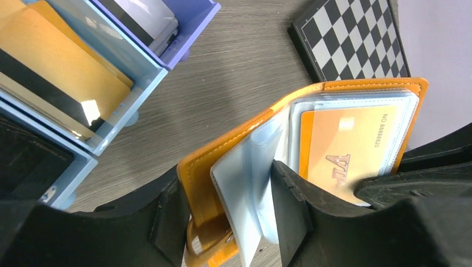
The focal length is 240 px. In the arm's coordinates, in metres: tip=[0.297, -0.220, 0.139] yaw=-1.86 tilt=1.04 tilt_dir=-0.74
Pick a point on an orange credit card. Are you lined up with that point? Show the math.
Orange credit card: pixel (344, 133)
Where the gripper would land if it went straight down: (230, 163)
Error right in the picture ≈ 0.055 m
Error up in the picture ≈ 0.018 m
Picture right, in the arm's axes = (cos(yaw), sin(yaw)) = (cos(-1.86), sin(-1.86)) = (-0.285, -0.958)
Picture up, in the arm's axes = (-sin(yaw), cos(yaw)) = (0.958, -0.285)
Move = error right × picture right + error up × picture up = 0.055 × (-0.285, -0.958) + 0.018 × (0.958, -0.285) = (0.002, -0.058) m
Target = tip + move = (0.297, -0.220) + (0.002, -0.058) = (0.299, -0.278) m
Distance to move = √(0.002² + (-0.058)²) = 0.058 m
Lined up (within 0.02 m)? 0.058 ≥ 0.02, so no
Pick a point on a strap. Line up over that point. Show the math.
Strap: pixel (210, 251)
Where the gripper would land if it went straight down: (230, 163)
Error right in the picture ≈ -0.024 m
Error up in the picture ≈ -0.042 m
Picture right, in the arm's axes = (cos(yaw), sin(yaw)) = (cos(-1.86), sin(-1.86)) = (-0.285, -0.958)
Picture up, in the arm's axes = (-sin(yaw), cos(yaw)) = (0.958, -0.285)
Move = error right × picture right + error up × picture up = -0.024 × (-0.285, -0.958) + (-0.042) × (0.958, -0.285) = (-0.033, 0.035) m
Target = tip + move = (0.297, -0.220) + (-0.033, 0.035) = (0.264, -0.185) m
Distance to move = √((-0.033)² + 0.035²) = 0.048 m
Lined up before moving (within 0.02 m)? 0.048 ≥ 0.02, so no
